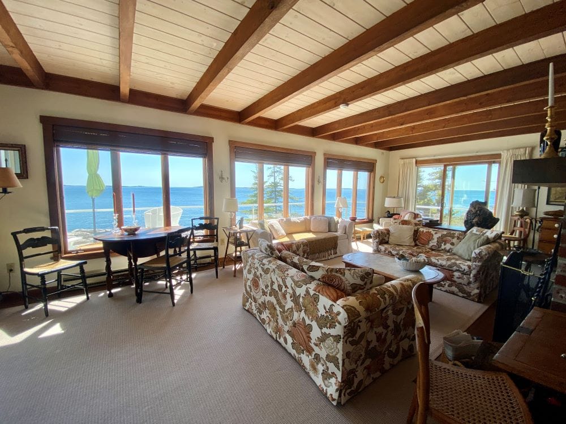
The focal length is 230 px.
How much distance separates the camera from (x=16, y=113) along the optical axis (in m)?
2.79

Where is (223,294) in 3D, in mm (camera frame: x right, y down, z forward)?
(-798, 1101, 3105)

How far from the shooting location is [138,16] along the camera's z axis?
71.6 inches

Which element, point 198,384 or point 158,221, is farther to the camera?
point 158,221

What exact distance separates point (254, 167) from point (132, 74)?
2.48 metres

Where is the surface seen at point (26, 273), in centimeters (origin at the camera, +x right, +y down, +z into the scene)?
(-284, 69, 257)

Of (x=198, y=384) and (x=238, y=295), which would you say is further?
(x=238, y=295)

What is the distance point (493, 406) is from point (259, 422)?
1.22 metres

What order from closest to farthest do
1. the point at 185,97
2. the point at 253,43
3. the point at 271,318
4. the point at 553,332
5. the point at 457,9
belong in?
the point at 553,332 → the point at 457,9 → the point at 253,43 → the point at 271,318 → the point at 185,97

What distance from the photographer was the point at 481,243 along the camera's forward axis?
318cm

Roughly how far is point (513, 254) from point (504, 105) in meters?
2.30

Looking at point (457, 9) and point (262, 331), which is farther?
point (262, 331)

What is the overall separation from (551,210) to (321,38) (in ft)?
18.6

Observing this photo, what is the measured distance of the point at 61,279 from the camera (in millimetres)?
3004

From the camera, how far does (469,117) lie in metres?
4.08

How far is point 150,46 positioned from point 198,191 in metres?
2.40

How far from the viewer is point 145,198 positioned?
3742 millimetres

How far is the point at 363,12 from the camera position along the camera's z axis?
1.74 meters

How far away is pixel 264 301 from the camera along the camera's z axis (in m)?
2.27

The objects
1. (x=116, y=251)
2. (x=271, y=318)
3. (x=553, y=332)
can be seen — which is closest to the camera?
(x=553, y=332)

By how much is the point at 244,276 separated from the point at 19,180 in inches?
119

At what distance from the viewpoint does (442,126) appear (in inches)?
175

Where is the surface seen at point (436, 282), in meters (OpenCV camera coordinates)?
(1.62, 0.75, 2.45)
